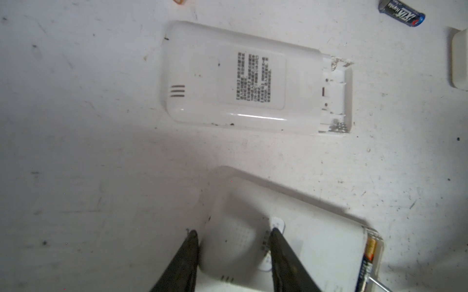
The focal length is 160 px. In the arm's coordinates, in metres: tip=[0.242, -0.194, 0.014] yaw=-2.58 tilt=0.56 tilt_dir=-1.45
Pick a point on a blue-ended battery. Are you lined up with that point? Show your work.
Blue-ended battery: at (397, 12)
Where the gripper would land: (231, 237)
Error right in the picture ≈ 0.148 m
Error up in the picture ≈ 0.156 m
Picture right, in the arm's axes = (cos(yaw), sin(yaw)) = (cos(-2.58), sin(-2.58)) = (-0.846, -0.533)
Picture up, in the arm's axes = (-sin(yaw), cos(yaw)) = (0.533, -0.846)
Move = error right × picture right + error up × picture up = 0.148 × (-0.846, -0.533) + 0.156 × (0.533, -0.846) = (-0.042, -0.211) m
Target = tip + move = (0.242, -0.194) + (-0.042, -0.211) = (0.200, -0.405) m
Length of the move = √((-0.042)² + (-0.211)²) = 0.215 m
Lined up (within 0.02 m)? 0.215 ≥ 0.02, so no
